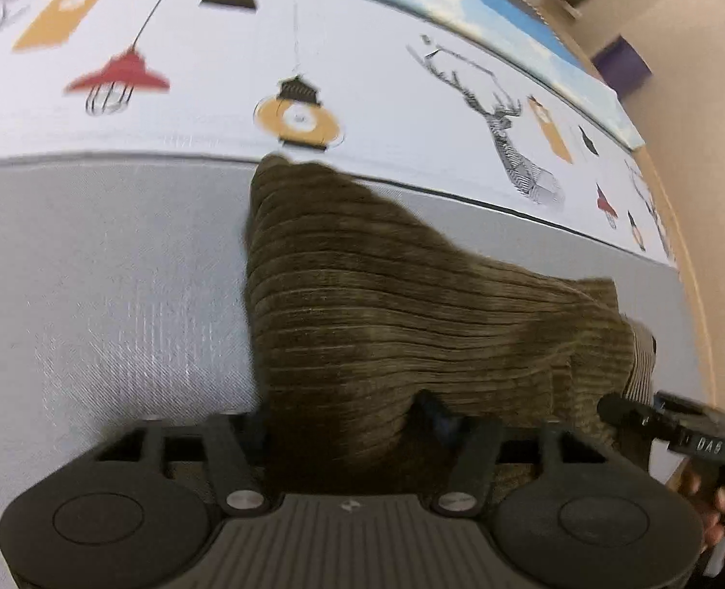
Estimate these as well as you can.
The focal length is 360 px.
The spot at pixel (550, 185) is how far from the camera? approx. 36.9 cm
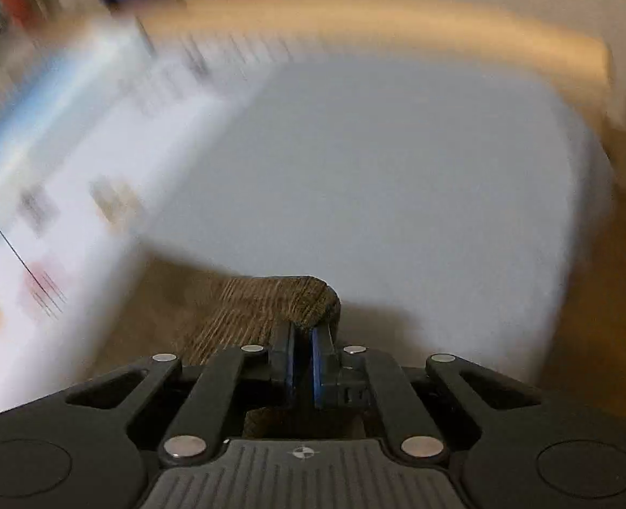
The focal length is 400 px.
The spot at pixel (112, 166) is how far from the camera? approx. 48.0 cm
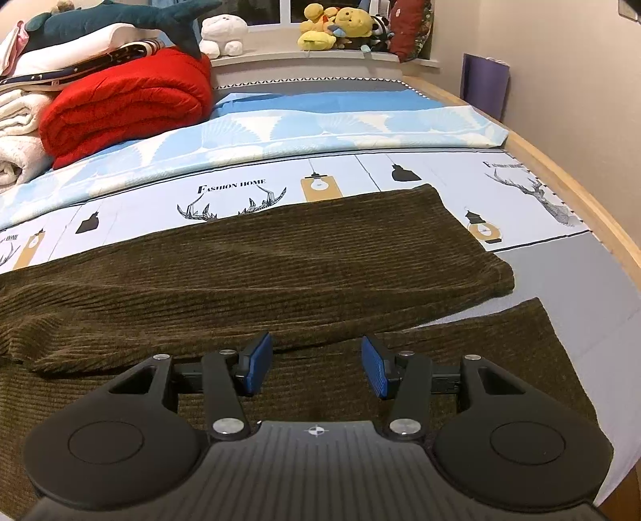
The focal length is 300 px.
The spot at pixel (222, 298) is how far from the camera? approx. 31.5 cm
